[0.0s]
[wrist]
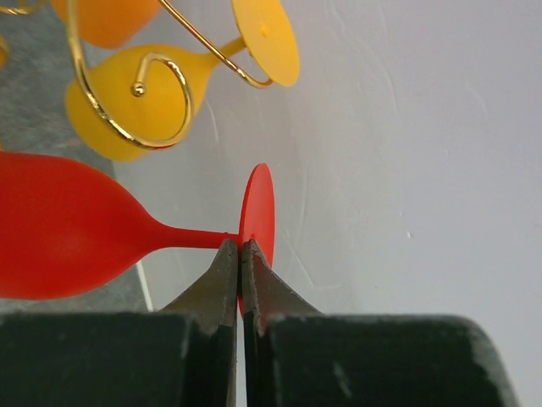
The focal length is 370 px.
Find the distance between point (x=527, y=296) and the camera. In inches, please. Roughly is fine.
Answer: 13
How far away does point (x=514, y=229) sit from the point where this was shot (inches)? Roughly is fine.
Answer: 13
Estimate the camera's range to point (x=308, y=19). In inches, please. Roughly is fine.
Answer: 15
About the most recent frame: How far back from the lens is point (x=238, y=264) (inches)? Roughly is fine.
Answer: 5
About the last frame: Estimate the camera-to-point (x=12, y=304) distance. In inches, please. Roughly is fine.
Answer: 15
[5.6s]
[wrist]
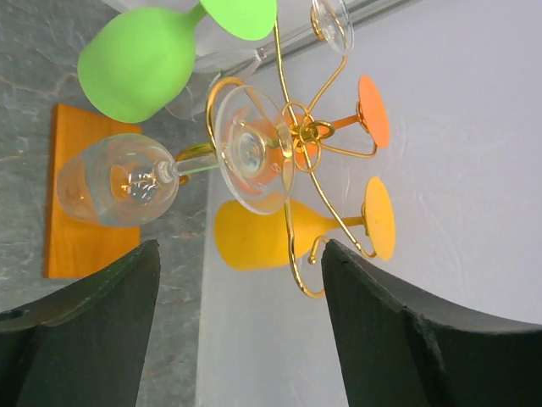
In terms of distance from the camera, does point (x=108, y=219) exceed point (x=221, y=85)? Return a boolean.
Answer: True
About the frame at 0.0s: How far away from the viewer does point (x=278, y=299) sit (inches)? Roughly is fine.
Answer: 3
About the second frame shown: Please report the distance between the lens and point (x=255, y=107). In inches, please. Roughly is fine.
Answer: 8
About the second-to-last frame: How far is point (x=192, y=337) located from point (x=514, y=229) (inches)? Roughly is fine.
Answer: 14
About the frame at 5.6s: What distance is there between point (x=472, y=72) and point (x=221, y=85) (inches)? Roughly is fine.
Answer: 16
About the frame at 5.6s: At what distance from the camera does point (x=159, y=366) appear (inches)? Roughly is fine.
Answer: 21
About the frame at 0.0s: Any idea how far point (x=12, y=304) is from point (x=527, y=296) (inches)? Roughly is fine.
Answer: 20
